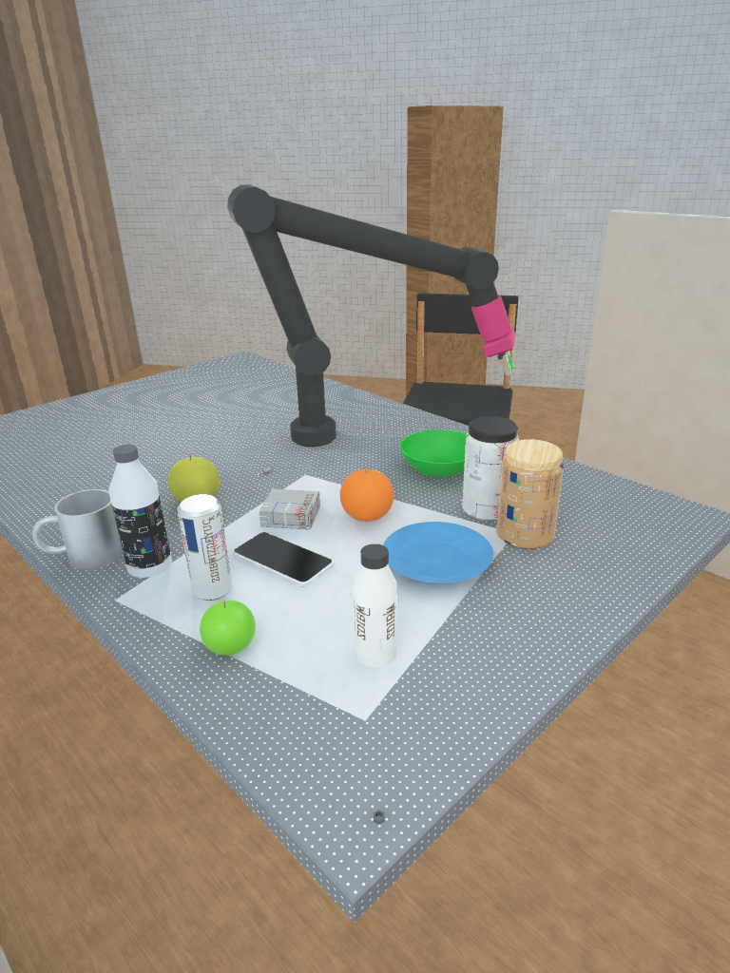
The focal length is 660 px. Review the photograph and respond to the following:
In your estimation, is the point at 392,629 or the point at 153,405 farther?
the point at 153,405

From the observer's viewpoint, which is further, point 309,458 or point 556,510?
point 309,458

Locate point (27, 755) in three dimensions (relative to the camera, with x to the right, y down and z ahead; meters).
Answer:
(-0.907, 0.723, 1.773)

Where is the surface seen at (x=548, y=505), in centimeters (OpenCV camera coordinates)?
(25.6, 2.6, 91.8)

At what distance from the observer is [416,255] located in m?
1.22

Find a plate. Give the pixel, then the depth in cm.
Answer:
(438, 552), 94.6 cm

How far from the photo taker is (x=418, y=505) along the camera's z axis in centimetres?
107.4

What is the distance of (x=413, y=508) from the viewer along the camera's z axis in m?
1.06

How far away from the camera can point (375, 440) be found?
4.287 ft

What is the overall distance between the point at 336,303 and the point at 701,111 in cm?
223.2

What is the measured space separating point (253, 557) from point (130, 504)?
183 mm

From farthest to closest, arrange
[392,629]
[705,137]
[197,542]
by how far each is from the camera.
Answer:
[705,137]
[197,542]
[392,629]

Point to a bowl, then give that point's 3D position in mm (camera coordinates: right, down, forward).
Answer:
(435,451), at (131, -64, 1225)

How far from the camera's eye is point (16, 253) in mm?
3572

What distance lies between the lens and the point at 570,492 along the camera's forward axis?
3.611ft

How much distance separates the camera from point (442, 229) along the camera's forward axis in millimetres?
3036

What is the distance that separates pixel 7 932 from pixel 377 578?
4.311ft

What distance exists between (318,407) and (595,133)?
3.12 m

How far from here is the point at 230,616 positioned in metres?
0.75
